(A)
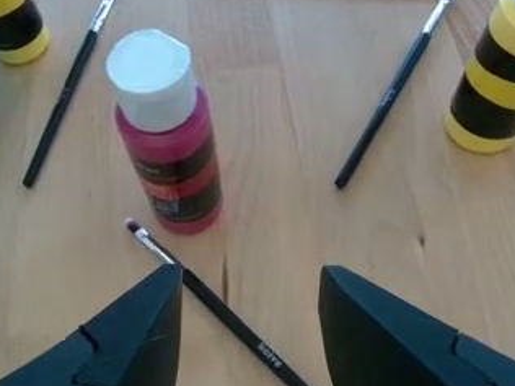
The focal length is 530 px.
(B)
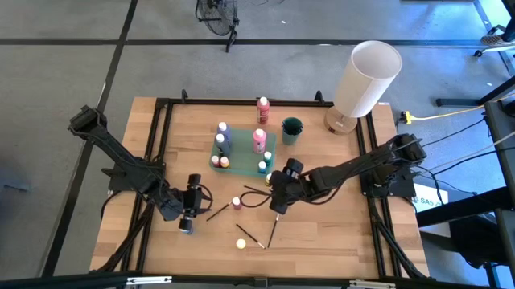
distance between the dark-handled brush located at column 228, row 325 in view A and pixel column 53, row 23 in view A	8.5 in
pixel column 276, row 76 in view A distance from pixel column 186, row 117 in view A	4.8 in
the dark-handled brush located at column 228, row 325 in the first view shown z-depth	8.6 in
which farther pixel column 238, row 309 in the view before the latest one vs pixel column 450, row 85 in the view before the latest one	Pixel column 450, row 85 in the view before the latest one
